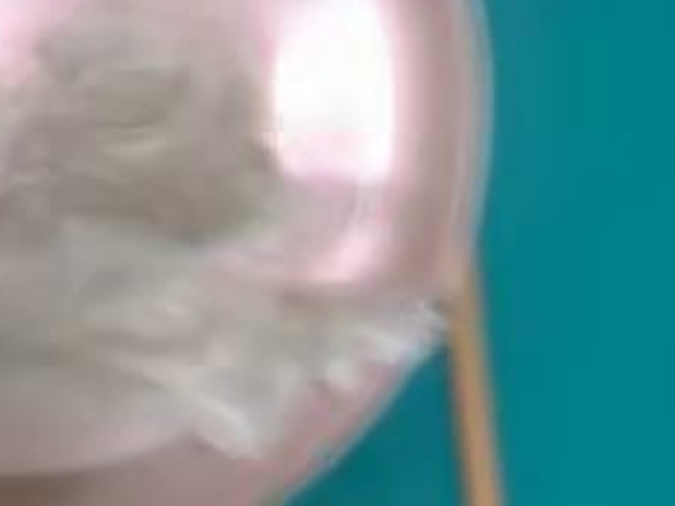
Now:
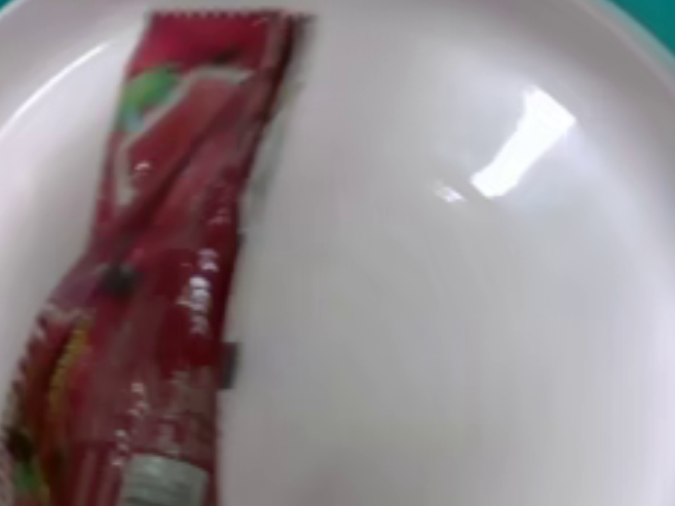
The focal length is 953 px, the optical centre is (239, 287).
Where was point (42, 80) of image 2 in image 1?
out of view
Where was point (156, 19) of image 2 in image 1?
out of view
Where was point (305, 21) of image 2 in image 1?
out of view
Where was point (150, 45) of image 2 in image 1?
out of view
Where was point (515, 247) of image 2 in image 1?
out of view
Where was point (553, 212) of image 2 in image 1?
out of view
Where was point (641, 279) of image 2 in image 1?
out of view
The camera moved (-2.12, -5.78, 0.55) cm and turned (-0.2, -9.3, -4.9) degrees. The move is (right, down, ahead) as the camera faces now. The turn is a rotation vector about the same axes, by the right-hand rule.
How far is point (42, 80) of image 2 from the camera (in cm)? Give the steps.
Match in image 1: out of view, so can't triangulate
Depth by eye ~ 18.4 cm
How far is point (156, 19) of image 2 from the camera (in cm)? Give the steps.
Match in image 1: out of view, so can't triangulate
Depth by eye ~ 18.1 cm
